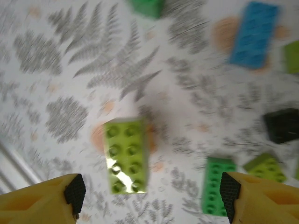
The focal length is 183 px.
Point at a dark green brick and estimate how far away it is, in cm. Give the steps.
Location: (215, 186)
Edge pixels: (213, 214), (222, 158)
Size in the image = √((222 - 213)² + (214 - 158)²) = 57 px
Actual size ≈ 6.5 cm
Depth = focal length · actual size / size in the image = 183 · 6.5 / 57 = 20.9 cm
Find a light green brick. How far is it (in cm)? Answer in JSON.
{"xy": [125, 154], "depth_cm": 15.2}
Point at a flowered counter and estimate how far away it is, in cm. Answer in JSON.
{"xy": [56, 84], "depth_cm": 23.6}
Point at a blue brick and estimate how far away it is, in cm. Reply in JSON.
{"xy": [254, 33], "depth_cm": 18.7}
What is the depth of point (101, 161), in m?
0.24
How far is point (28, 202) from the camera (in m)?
0.07
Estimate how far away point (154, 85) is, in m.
0.22
